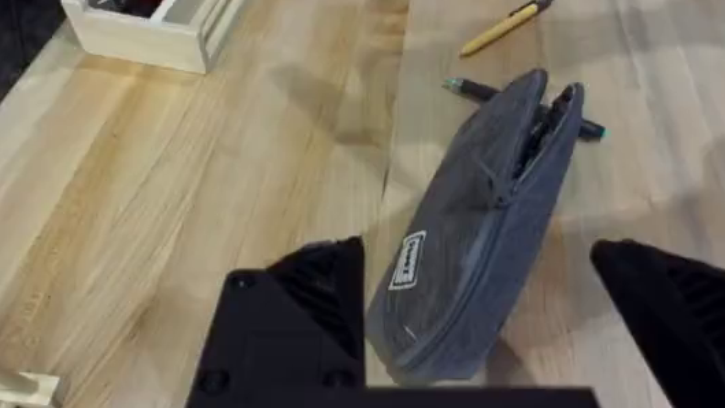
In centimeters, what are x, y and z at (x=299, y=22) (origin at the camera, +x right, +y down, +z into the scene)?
(-6.1, -17.6, 48.8)

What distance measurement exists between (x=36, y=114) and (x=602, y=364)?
0.454 m

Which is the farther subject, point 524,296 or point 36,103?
point 36,103

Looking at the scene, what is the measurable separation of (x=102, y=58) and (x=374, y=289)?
1.046 feet

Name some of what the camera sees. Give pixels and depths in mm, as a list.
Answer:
- white open box (161, 14): 416 mm

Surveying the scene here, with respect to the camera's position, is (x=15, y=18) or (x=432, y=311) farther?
(x=15, y=18)

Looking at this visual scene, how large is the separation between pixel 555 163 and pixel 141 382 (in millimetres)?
272

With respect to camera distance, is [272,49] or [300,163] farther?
[272,49]

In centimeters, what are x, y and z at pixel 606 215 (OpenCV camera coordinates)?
(18.7, 0.9, 38.2)

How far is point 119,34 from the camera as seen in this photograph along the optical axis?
0.418 m

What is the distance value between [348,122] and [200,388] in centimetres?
33.1

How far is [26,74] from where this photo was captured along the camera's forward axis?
1.386 ft

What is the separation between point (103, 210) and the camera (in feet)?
1.161

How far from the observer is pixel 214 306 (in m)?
0.319

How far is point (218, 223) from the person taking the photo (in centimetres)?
35.4

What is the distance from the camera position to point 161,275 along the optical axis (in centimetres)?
32.8

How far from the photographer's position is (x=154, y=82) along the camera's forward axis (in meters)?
0.428

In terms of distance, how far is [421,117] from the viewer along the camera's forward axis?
1.405 feet
